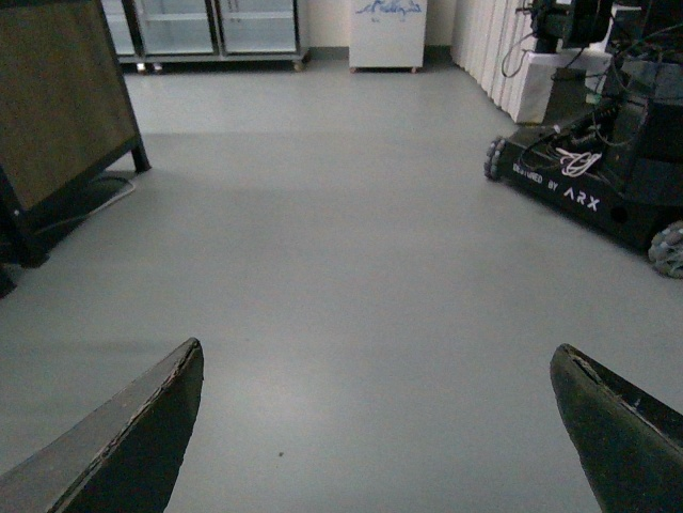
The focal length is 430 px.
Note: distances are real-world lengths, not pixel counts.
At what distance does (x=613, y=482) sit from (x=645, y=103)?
3.444 ft

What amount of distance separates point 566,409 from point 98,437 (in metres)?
0.09

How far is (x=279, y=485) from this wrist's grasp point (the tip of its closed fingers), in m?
0.56

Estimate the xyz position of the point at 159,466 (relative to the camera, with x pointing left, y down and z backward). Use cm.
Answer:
(3.5, 3.9, -8.0)

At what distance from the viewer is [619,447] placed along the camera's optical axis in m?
0.08

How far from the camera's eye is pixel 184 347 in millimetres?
90

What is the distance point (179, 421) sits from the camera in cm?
8.6

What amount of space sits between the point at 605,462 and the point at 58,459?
0.315 ft

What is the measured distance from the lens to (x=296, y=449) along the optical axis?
2.021 feet

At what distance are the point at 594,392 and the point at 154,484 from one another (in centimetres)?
8.7

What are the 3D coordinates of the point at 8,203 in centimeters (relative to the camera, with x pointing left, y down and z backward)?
(76.3, -13.2, -96.1)

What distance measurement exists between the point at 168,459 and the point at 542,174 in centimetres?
122.9

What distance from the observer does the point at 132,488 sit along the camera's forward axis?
72 millimetres

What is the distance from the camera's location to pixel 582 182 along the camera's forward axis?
40.85 inches

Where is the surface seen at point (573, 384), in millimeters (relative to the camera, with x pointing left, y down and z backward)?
(-50, 26, -90)

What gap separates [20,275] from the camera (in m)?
1.01

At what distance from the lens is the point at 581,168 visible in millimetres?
1044

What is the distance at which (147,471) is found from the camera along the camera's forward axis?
0.249 feet

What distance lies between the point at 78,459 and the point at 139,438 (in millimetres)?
10
